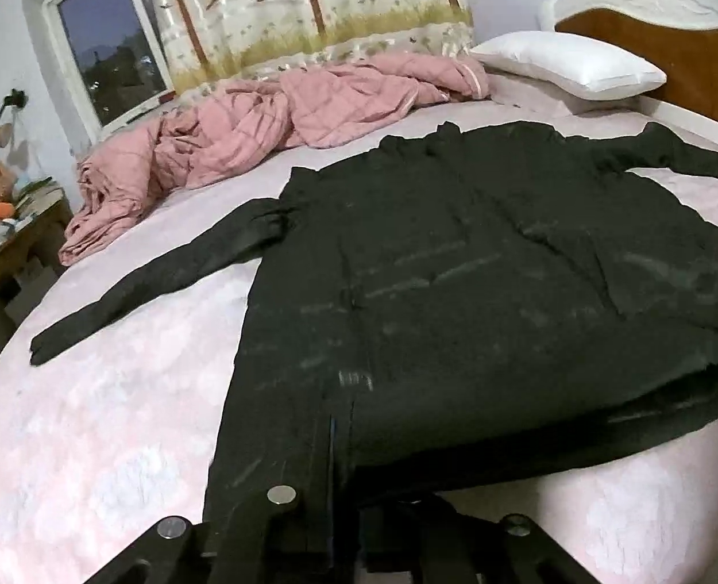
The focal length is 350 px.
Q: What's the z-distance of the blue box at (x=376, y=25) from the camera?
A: Blue box not found.
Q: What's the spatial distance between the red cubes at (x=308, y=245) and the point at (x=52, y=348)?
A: No red cubes in this image.
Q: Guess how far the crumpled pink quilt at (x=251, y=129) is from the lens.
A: 37.6 inches.
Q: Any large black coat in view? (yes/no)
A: Yes.
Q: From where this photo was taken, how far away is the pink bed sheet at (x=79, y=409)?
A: 10.9 inches.
